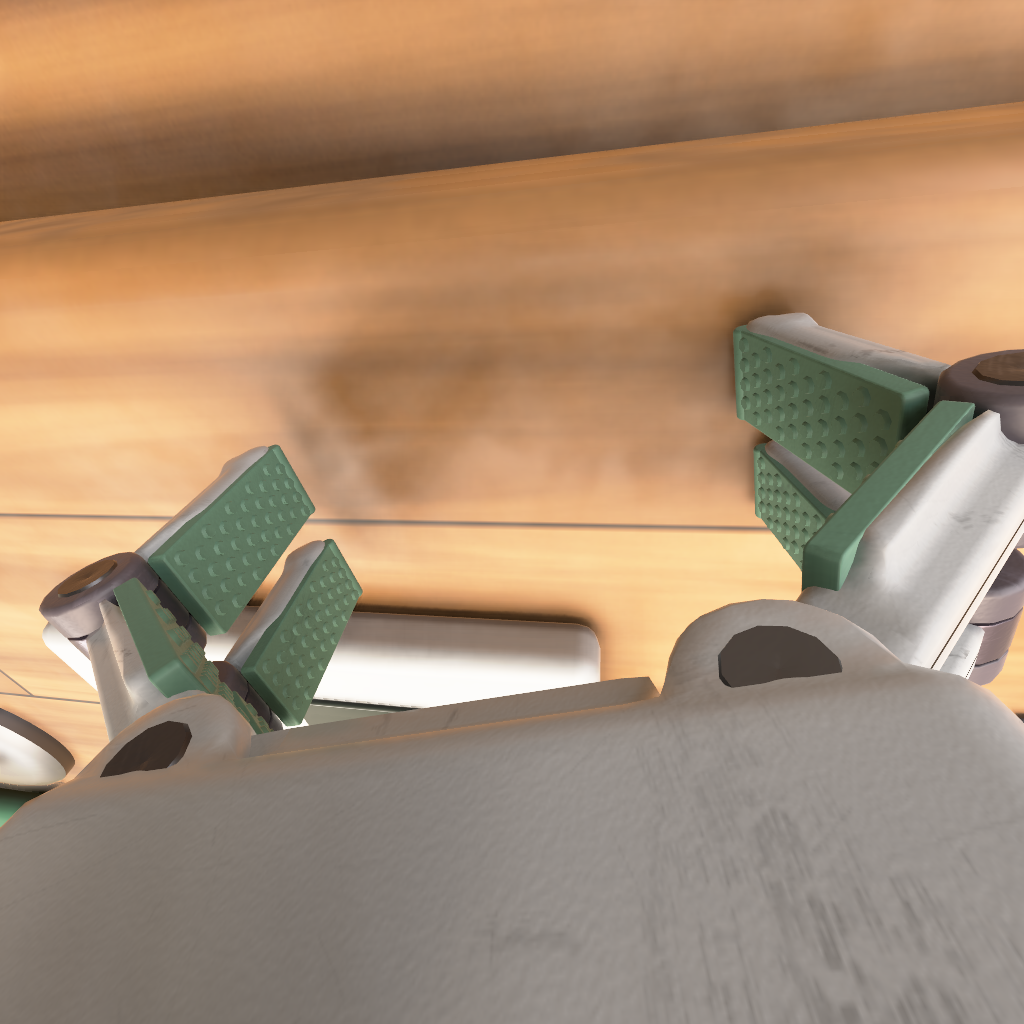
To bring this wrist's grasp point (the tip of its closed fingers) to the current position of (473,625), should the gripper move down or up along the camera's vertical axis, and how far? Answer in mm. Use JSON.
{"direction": "down", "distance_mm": 48}

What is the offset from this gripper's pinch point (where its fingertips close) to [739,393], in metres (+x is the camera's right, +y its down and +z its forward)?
(0.046, -0.017, -0.020)

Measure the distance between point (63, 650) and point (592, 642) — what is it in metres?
0.20

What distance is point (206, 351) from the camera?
13.0cm

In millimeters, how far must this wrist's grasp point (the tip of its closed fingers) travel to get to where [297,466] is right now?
70

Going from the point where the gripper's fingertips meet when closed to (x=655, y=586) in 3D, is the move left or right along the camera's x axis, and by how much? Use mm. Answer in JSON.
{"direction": "right", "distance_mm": 42}

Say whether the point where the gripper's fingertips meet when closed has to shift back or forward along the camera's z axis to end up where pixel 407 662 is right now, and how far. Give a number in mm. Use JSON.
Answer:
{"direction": "forward", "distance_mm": 40}

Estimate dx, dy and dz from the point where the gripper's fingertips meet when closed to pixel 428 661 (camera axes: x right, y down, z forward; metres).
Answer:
(-0.031, 0.059, 0.038)

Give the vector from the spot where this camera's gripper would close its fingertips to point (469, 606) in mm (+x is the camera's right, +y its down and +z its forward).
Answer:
(-18, 43, 51)

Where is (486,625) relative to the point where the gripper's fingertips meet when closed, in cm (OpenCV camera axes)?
(-1.2, 4.8, 4.5)

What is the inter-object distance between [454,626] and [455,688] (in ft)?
0.07

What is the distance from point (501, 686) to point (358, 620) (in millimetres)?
57

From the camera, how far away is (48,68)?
164 millimetres

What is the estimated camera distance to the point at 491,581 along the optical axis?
0.17 m

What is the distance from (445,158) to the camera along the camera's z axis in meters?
0.16

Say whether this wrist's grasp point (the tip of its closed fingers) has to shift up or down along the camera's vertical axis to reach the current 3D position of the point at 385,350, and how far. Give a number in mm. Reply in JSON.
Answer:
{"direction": "up", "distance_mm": 30}

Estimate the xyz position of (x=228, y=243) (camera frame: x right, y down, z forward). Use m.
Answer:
(-0.065, -0.062, 0.116)

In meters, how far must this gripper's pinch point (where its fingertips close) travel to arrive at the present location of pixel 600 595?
0.06

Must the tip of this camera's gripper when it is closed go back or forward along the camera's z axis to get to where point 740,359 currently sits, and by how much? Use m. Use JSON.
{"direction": "back", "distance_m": 0.024}

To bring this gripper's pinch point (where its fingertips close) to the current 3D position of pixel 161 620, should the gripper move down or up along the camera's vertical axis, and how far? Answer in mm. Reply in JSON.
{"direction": "down", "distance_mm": 24}
